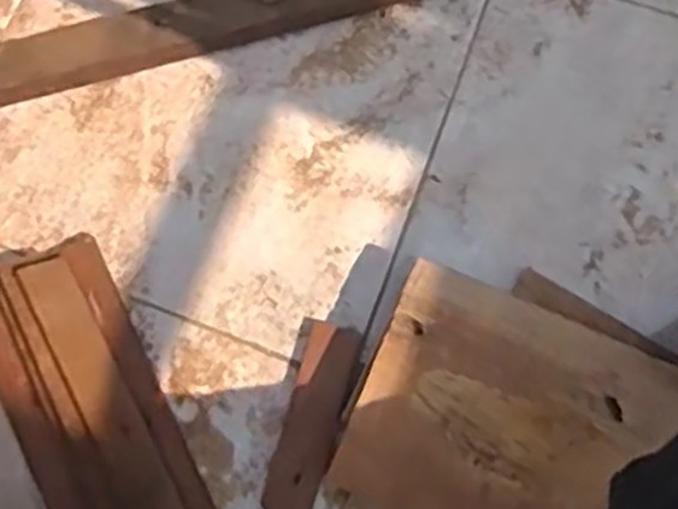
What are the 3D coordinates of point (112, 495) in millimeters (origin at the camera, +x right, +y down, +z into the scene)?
(-164, 171, 674)

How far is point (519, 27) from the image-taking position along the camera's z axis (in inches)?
30.29

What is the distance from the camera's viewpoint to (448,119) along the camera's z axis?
75.7cm

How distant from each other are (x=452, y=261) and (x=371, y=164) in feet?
0.350

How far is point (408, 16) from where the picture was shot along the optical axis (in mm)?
777

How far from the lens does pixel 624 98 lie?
753mm

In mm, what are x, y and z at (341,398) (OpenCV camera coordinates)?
(2, 108, 705)

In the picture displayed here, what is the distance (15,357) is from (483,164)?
0.405 meters

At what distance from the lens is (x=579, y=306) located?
27.80 inches

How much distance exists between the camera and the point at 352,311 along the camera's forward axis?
0.725m

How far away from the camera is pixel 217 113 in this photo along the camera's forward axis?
76.3 centimetres

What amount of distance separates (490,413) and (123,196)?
346 mm

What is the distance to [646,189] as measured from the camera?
0.740 m

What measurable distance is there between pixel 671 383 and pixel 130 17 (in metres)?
0.516

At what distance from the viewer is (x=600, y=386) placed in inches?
25.75

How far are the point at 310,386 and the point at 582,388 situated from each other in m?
0.202

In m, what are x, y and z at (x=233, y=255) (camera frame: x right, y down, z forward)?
(-0.087, -0.001, 0.739)
